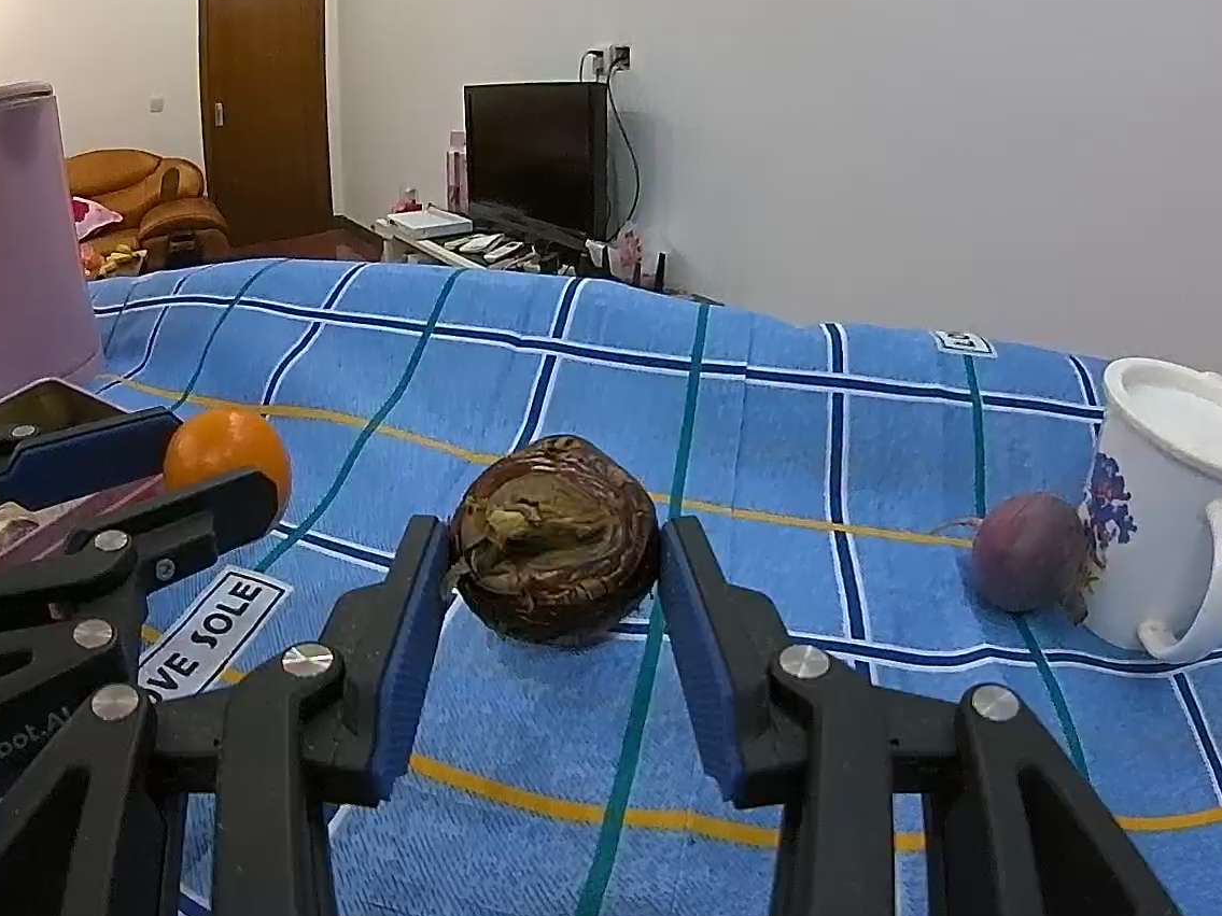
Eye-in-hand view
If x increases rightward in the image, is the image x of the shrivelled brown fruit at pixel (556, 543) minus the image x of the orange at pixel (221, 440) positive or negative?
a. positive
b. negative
a
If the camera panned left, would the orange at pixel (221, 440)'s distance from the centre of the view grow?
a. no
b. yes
a
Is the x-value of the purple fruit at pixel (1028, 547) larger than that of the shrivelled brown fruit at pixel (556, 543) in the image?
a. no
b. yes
b
